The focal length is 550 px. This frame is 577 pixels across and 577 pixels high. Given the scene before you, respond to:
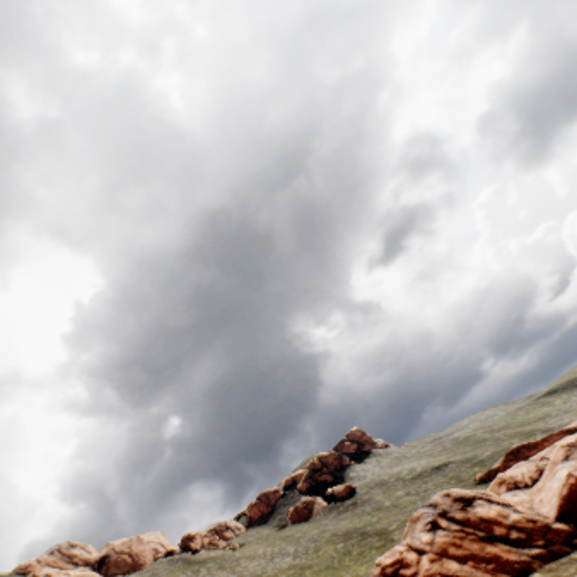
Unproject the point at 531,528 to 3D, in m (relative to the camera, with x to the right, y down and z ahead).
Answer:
(20.04, 20.31, 44.72)

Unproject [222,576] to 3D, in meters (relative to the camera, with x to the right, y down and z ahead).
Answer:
(-9.06, 39.51, 69.65)

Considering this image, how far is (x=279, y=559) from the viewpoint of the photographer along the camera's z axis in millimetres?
72321

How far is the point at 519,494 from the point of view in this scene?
58096 mm

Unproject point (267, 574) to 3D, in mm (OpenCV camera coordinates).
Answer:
(-2832, 36558, 65175)

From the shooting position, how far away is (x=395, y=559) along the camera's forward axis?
45.6 meters

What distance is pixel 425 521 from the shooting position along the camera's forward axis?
1894 inches

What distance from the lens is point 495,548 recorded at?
43.5 metres

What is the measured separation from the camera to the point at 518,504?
5146cm

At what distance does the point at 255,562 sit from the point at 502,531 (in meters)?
40.5

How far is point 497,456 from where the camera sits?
79.2 m

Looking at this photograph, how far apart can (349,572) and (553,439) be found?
3283 centimetres

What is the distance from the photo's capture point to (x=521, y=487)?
194 feet

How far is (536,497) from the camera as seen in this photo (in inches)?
2081
